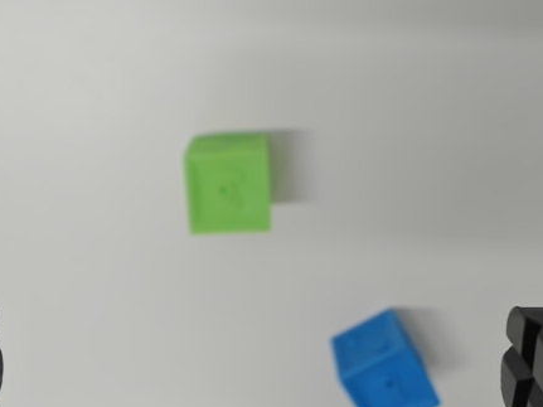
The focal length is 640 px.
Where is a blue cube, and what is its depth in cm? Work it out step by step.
Location: (386, 372)
Endpoints: (345, 391), (419, 354)
Apparent span = √((419 − 345)² + (391 − 354)²) = 83 px
Actual span ≈ 5.6 cm
Depth = focal length × actual span / apparent span = 640 × 5.6 / 83 = 43.2 cm
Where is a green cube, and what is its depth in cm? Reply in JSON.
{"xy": [228, 183], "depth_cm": 41.3}
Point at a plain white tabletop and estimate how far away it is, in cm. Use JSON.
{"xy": [42, 37], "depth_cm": 43.9}
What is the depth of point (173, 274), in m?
0.48
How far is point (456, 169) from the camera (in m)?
0.46
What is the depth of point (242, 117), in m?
0.45
